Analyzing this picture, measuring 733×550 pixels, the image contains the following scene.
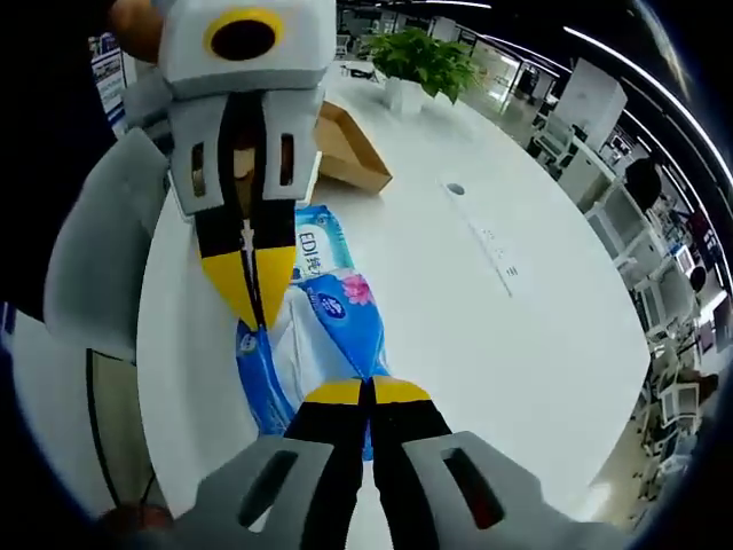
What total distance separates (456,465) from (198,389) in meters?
0.287

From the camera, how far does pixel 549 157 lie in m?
2.180

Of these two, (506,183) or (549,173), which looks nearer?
(506,183)

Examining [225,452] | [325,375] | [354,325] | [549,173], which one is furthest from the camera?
[549,173]

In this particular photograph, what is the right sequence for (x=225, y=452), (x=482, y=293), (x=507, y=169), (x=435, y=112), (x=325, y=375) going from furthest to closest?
(x=435, y=112)
(x=507, y=169)
(x=482, y=293)
(x=225, y=452)
(x=325, y=375)

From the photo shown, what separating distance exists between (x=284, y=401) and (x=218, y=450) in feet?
0.628

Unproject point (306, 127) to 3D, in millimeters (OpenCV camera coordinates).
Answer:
(-30, -71, 101)

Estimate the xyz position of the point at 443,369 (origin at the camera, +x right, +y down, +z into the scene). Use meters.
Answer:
(0.093, 0.119, 0.268)

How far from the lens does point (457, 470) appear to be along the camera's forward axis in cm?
4.4

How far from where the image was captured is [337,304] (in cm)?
15.6

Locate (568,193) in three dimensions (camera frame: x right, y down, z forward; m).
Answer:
(2.394, -0.944, 2.015)

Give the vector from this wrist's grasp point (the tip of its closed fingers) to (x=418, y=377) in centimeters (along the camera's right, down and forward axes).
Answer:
(4.8, 6.8, 13.2)

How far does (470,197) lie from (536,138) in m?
3.087

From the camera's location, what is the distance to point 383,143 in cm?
52.9

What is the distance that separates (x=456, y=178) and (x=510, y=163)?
32.4cm

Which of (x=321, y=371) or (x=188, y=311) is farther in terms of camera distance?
(x=188, y=311)

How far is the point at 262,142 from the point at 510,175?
698 millimetres

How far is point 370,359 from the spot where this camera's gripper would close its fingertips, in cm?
1.2

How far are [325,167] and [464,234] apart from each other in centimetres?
25.6

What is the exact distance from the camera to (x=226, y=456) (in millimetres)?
173

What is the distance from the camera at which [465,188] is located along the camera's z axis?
480 mm

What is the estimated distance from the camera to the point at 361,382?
0.102 m

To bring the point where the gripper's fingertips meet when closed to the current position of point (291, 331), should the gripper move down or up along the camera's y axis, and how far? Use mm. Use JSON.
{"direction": "up", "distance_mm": 21}

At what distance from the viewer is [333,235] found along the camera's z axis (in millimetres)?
304

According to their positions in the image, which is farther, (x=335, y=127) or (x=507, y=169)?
(x=507, y=169)

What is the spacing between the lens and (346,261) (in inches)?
11.17

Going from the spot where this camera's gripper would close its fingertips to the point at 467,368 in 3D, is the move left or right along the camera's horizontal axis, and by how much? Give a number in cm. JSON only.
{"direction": "right", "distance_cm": 11.7}
